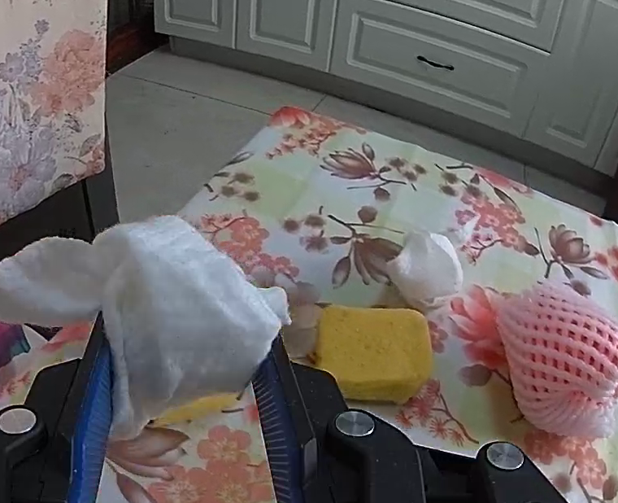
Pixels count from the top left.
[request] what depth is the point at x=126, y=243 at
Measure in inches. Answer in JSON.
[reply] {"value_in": 4.1}
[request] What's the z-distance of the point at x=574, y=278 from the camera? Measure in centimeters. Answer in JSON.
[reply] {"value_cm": 38.6}
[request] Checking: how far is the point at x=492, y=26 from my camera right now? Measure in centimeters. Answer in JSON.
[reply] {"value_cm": 140.6}
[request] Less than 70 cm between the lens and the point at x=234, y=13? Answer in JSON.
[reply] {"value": false}
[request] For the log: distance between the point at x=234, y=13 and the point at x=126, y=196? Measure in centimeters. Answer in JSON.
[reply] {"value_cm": 87.0}
